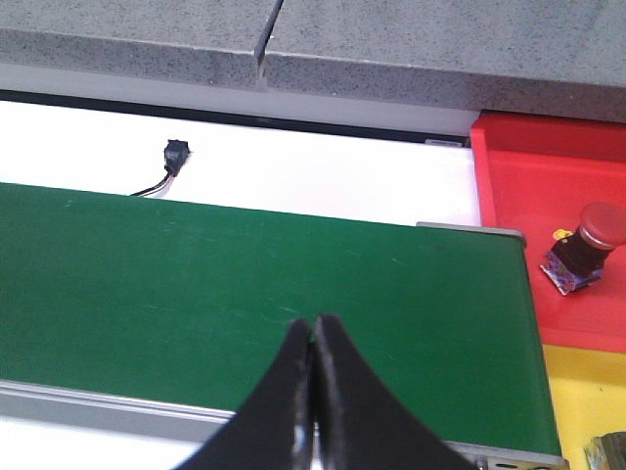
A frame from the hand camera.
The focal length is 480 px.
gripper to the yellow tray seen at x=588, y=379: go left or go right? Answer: right
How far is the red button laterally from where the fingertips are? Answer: 206 mm right
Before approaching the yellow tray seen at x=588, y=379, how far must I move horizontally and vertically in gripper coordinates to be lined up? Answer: 196 mm right, then 156 mm down
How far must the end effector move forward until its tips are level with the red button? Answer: ~232 mm
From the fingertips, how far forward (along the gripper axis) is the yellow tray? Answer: ~192 mm
